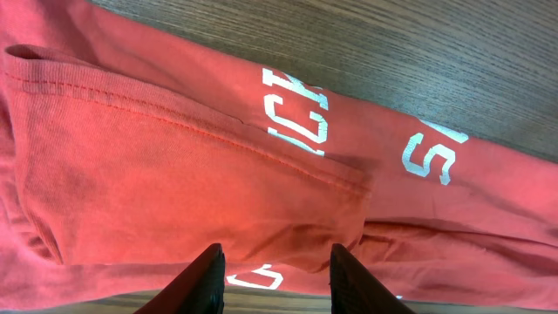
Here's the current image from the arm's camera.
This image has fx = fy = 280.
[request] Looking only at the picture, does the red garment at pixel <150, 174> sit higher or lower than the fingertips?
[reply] higher
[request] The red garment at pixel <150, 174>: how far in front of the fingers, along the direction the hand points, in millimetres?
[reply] 70 millimetres
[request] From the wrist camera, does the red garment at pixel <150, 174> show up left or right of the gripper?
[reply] left
